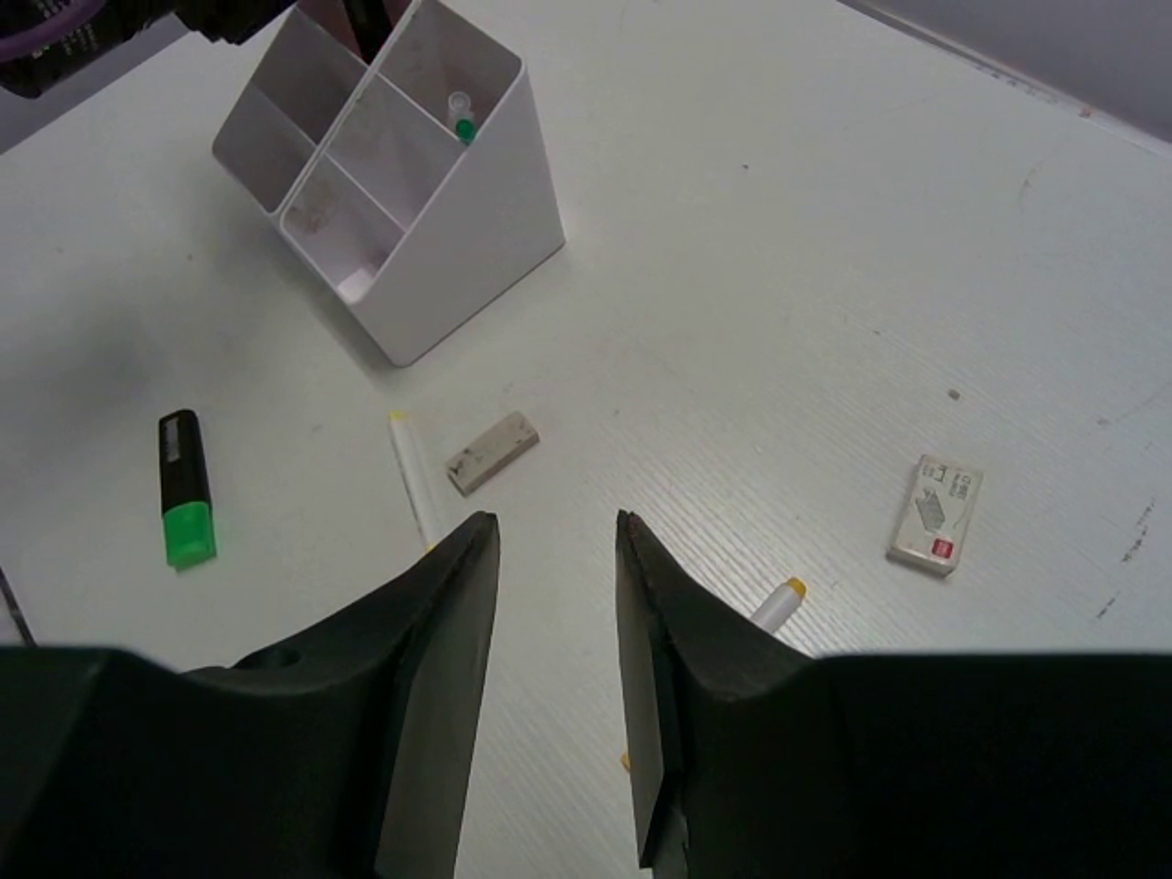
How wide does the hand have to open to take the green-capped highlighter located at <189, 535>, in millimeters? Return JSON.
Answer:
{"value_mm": 27}
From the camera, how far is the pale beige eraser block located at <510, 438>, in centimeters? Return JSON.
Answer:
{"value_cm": 41.3}
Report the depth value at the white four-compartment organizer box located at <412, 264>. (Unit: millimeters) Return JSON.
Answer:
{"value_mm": 398}
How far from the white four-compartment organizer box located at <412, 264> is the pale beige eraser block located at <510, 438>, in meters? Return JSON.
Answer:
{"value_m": 0.111}
